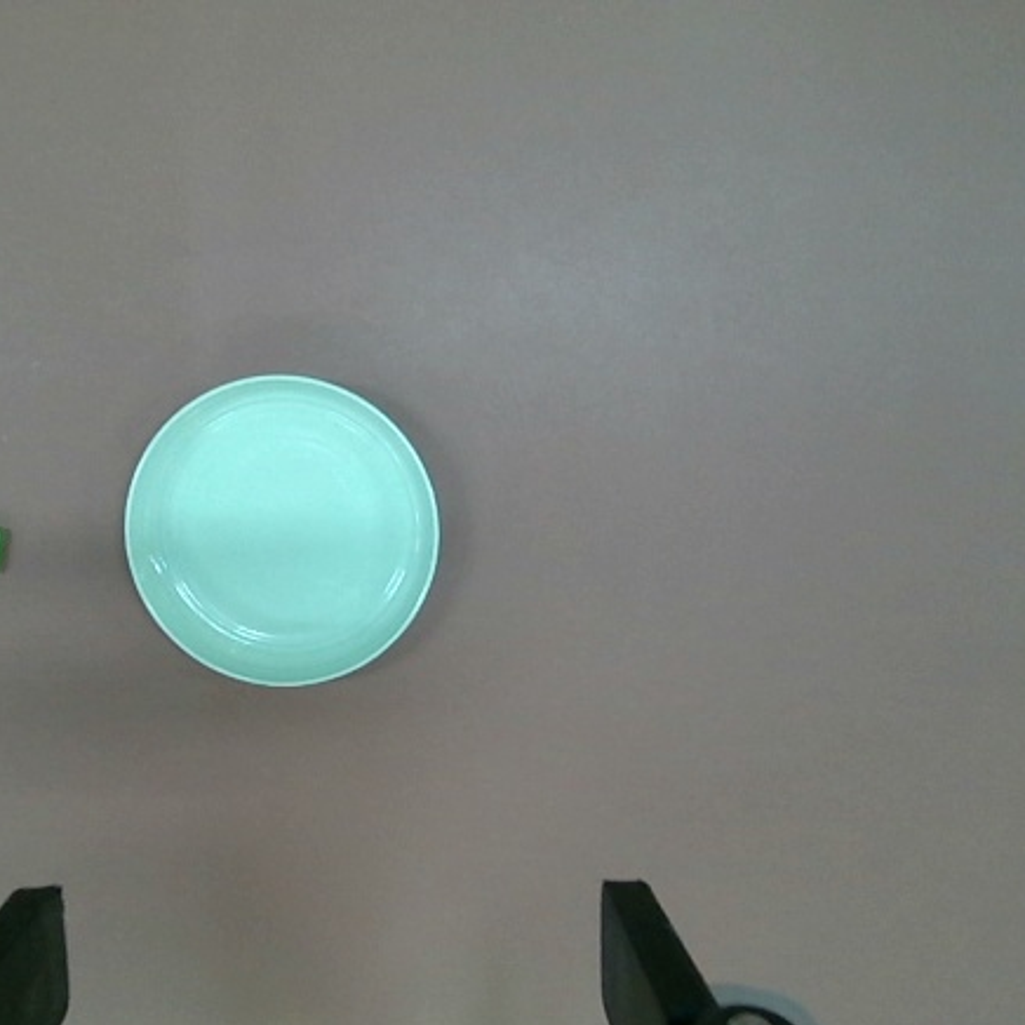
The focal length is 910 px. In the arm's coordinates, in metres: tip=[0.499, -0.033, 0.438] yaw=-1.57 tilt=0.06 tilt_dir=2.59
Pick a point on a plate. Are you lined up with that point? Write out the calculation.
Plate: pixel (280, 499)
Where the gripper would land: (392, 545)
Error right in the picture ≈ -0.072 m
Error up in the picture ≈ 0.031 m
Picture right, in the arm's axes = (cos(yaw), sin(yaw)) = (cos(-1.57), sin(-1.57)) = (0.001, -1.000)
Picture up, in the arm's axes = (-sin(yaw), cos(yaw)) = (1.000, 0.001)
Move = error right * picture right + error up * picture up = -0.072 * (0.001, -1.000) + 0.031 * (1.000, 0.001) = (0.031, 0.072) m
Target = tip + move = (0.499, -0.033) + (0.031, 0.072) = (0.530, 0.039) m
Distance to move = sqrt(0.031^2 + 0.072^2) = 0.078 m
Lined up (within 0.02 m)? 0.078 >= 0.02, so no
